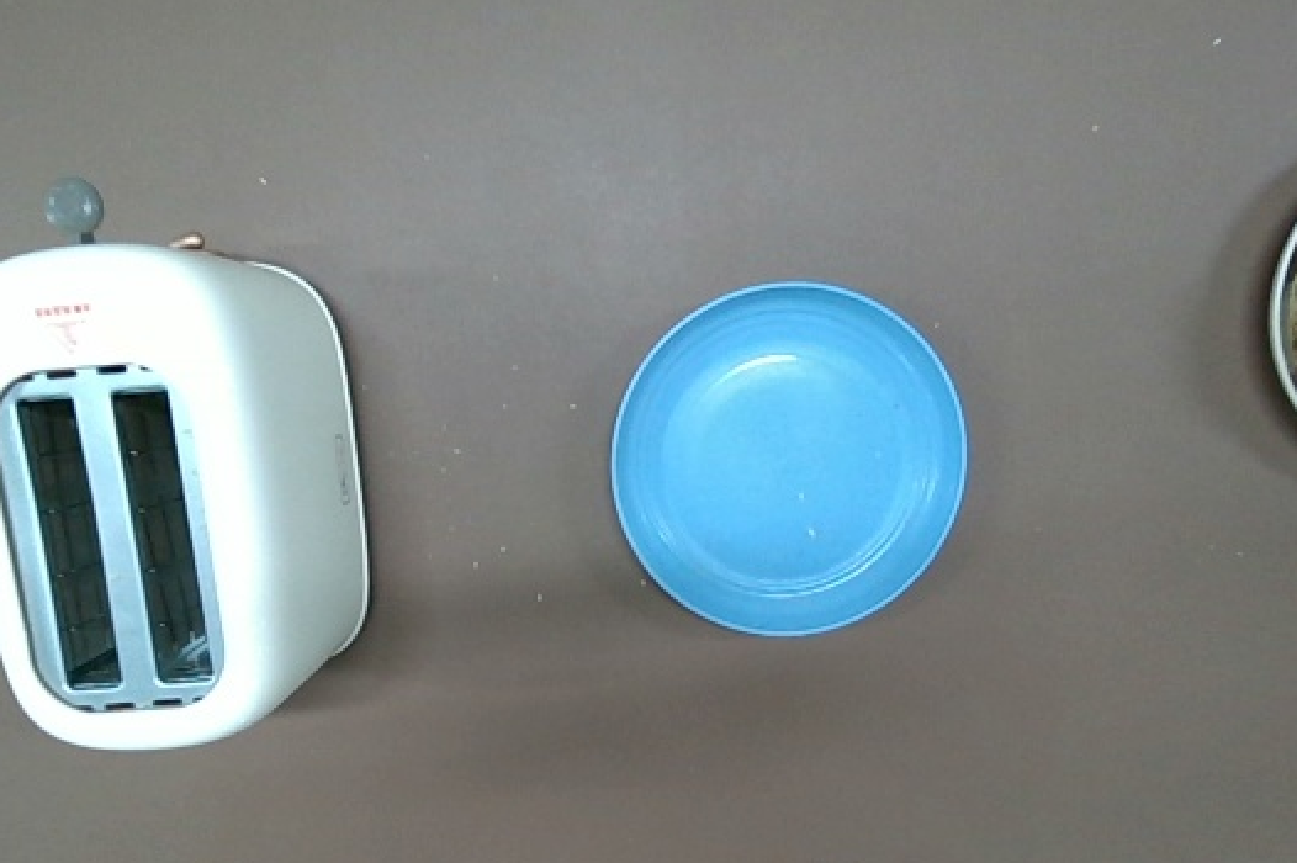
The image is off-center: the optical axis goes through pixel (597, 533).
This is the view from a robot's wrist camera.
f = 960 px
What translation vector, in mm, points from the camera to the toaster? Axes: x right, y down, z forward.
[-194, 1, 425]
